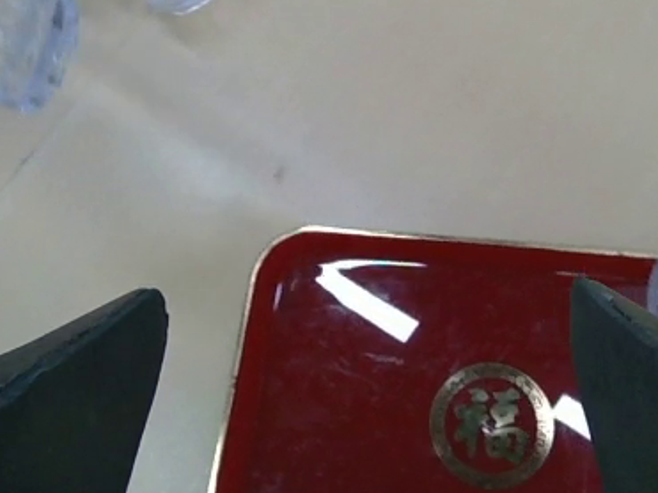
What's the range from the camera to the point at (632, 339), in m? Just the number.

0.108

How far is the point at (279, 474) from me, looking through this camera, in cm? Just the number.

33.3

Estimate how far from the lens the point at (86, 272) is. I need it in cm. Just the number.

39.3

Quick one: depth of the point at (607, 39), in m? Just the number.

0.354

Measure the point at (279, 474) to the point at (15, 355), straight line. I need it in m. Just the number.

0.241

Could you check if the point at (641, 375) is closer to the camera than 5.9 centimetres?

No

